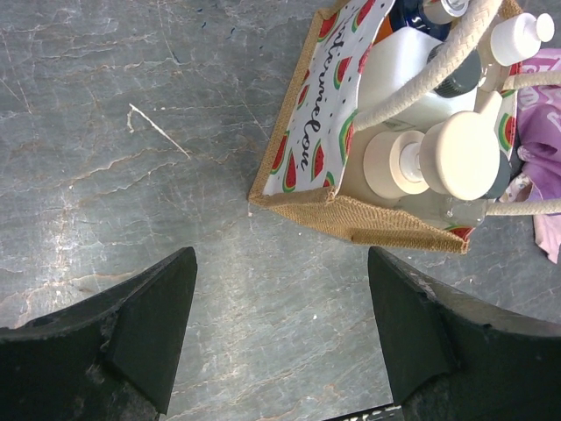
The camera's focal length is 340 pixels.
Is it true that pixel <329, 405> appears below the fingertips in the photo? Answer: Yes
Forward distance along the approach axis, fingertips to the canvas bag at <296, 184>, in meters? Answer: Around 0.118 meters
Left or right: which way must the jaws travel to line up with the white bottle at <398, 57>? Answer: Right
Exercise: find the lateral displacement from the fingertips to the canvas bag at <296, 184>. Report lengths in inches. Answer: Right 0.5 inches
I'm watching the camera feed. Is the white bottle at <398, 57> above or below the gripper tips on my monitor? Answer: Above
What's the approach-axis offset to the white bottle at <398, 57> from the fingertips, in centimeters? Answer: Around 13.4 centimeters
